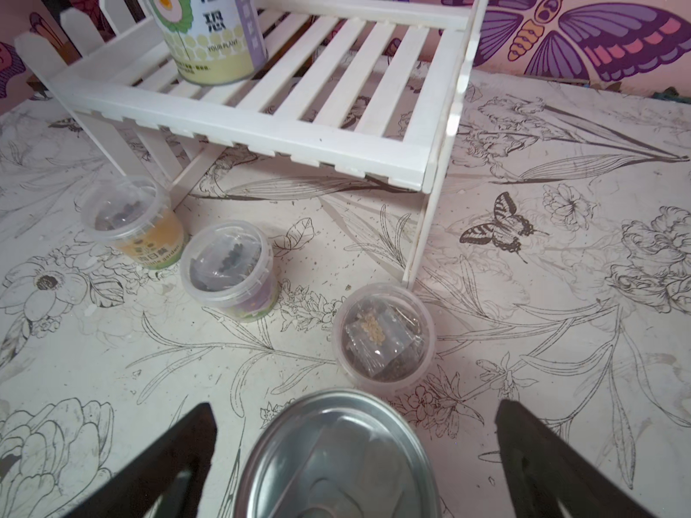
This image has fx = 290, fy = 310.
Give the depth of the dark cup at (228, 269) relative to the camera. Measure in metres. Reply in plain English. -> 0.233 meters, roughly.
Which one is farther, camera-wise: the yellow cup at (134, 224) or the green-banded can at (336, 457)? Reply in plain English. -> The yellow cup is further away.
Does the spot at (517, 254) or the spot at (564, 79) sit farther from the camera? Reply in plain English. -> The spot at (564, 79), it's more distant.
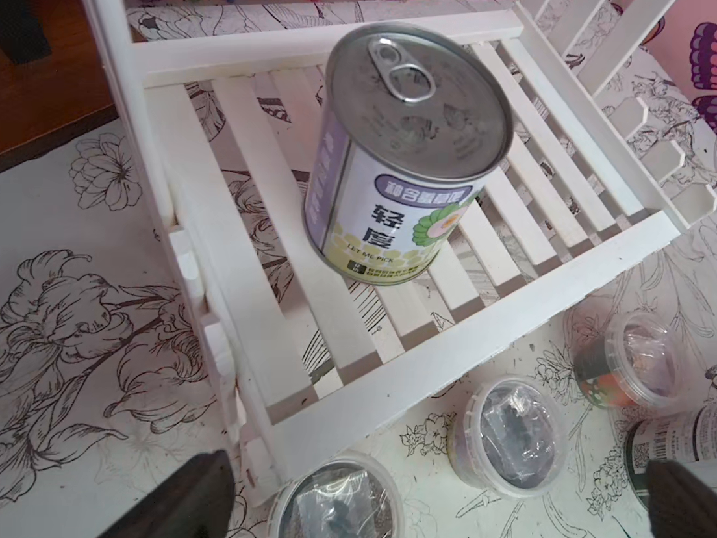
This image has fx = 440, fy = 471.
Give the depth of the shelf at (442, 353) relative to the camera. Measure in metres. Reply in plain English. -> 0.197 meters, roughly.
Which one is farther, camera-wise: the orange-red cup at (628, 357) or the spot at (382, 123)? Reply in plain English. -> The orange-red cup at (628, 357) is further away.
Does the spot at (81, 150) or the spot at (599, 194) sit farther from the camera? Reply in plain English. -> The spot at (81, 150), it's more distant.
